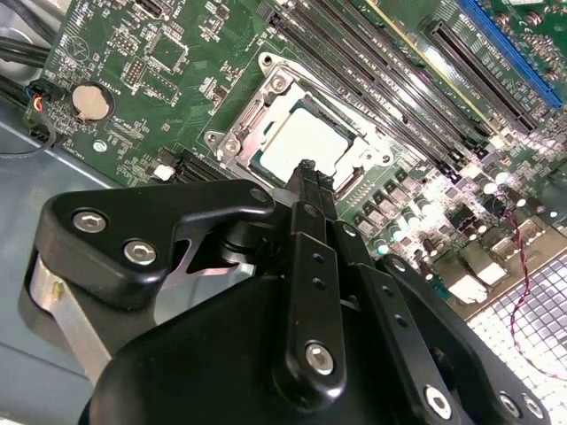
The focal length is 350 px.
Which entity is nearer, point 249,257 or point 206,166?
point 249,257

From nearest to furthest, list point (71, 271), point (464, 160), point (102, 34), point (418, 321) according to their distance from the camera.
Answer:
point (71, 271) → point (418, 321) → point (102, 34) → point (464, 160)

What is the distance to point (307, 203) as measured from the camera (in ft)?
0.413

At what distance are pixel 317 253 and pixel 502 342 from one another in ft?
0.628

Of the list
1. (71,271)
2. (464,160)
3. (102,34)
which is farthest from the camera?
(464,160)

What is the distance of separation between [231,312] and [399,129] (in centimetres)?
17.3

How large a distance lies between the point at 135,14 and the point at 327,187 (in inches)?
5.38

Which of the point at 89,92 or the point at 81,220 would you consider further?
the point at 89,92

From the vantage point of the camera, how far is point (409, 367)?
0.069 metres

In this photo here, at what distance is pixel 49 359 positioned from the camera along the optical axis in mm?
131

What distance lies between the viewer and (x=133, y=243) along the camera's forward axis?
74 mm

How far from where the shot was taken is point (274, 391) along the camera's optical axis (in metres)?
0.062

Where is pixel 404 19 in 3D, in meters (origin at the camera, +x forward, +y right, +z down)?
(0.184, 0.064, -0.101)

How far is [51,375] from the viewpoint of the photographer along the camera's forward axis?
128mm

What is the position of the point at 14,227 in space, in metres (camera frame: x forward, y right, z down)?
(0.161, -0.124, 0.008)

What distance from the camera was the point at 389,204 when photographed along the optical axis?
231 millimetres

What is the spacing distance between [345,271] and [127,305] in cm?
6.0

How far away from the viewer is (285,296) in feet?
0.259

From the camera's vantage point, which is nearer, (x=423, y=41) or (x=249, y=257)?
(x=249, y=257)

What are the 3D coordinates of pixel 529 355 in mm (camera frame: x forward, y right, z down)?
(201, 143, 84)

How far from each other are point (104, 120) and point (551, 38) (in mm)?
229

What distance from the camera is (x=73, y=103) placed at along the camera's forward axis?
7.83 inches
